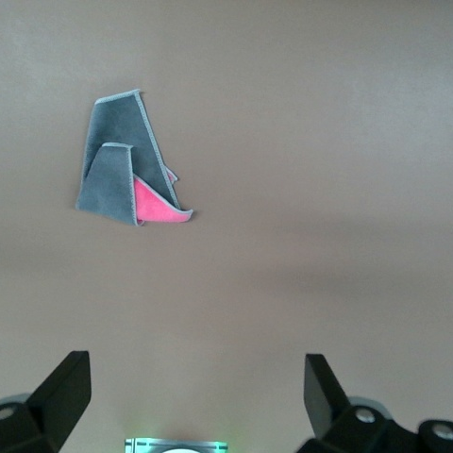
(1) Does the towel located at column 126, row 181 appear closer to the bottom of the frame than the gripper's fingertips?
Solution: No.
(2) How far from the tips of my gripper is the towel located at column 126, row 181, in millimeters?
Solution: 412 millimeters.
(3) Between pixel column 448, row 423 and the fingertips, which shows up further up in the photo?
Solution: The fingertips.
